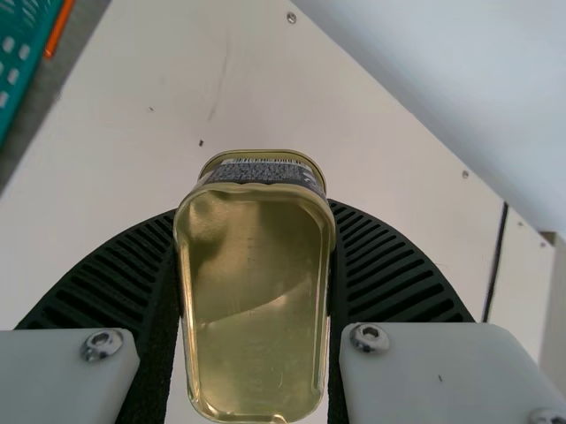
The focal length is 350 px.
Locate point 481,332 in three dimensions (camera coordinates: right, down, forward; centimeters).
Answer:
(3.8, 2.4, 6.6)

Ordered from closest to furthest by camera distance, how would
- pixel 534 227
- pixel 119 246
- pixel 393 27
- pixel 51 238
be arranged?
pixel 119 246, pixel 51 238, pixel 393 27, pixel 534 227

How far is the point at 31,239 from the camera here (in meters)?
0.280

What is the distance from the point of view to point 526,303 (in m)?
0.794

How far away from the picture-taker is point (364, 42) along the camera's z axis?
50.5 cm

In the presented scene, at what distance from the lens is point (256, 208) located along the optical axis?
0.100 metres

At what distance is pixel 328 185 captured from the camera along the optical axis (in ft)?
1.509

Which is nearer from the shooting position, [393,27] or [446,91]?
[393,27]

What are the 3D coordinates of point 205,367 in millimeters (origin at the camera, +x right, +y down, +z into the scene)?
(-26, 54, 116)

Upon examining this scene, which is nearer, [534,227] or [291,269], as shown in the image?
[291,269]

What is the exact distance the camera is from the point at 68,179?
0.968 ft

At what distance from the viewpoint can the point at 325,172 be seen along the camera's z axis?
0.457 m

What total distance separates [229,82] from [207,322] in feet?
1.066

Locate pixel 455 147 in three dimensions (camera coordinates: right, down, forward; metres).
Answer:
(0.342, -0.116, 0.679)

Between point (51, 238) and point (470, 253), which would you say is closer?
point (51, 238)

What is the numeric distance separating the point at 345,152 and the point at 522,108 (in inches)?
11.86

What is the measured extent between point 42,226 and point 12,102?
10.9 centimetres

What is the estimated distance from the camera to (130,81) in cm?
32.4

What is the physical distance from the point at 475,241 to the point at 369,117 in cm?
35.7

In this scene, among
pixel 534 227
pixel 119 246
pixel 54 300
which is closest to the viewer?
pixel 54 300

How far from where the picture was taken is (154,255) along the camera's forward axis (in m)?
0.101

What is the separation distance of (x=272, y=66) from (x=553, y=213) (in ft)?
2.527

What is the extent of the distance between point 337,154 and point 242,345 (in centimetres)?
38.6
